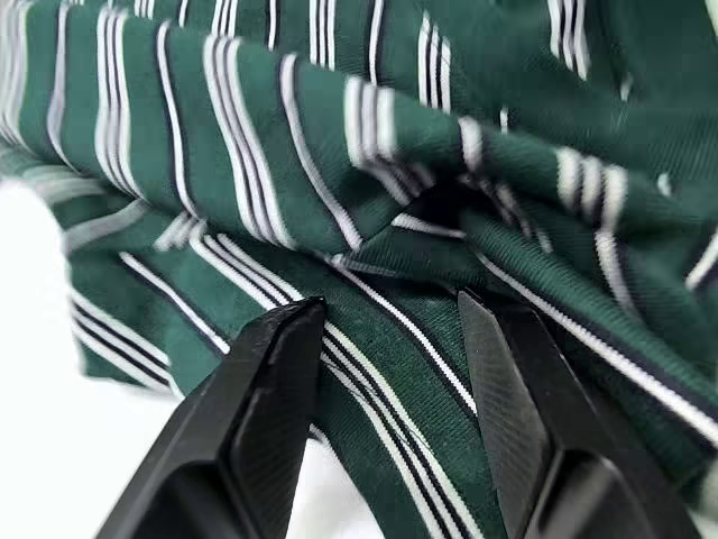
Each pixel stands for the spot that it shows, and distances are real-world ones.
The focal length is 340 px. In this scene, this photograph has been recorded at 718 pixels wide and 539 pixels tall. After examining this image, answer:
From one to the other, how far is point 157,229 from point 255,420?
3.22 inches

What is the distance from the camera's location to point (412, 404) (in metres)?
0.090

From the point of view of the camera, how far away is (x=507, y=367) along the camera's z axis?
2.44 inches

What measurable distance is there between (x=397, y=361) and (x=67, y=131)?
12.8 cm

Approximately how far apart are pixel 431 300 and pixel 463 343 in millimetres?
15

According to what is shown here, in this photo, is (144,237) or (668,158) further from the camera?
(144,237)

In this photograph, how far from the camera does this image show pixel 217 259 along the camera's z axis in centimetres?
10.4

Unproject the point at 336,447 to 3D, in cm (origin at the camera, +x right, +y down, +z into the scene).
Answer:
(-0.8, 4.5, 9.5)

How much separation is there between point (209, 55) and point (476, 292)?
91 mm

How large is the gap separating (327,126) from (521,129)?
0.165 ft

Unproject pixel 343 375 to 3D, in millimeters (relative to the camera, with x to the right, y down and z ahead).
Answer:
(-6, 25, 96)

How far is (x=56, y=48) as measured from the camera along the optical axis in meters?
0.101

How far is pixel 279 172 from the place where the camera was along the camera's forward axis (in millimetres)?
92

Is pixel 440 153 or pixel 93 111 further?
pixel 93 111

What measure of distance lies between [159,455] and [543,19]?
0.127 metres

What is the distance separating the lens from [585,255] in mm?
75

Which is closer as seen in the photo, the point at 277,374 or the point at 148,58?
the point at 277,374

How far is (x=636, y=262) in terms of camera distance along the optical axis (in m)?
0.070

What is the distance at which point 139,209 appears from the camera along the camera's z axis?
0.115 m

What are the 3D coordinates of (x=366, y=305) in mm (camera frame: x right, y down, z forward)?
(0, 5, 98)

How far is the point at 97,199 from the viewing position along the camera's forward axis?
0.385 ft
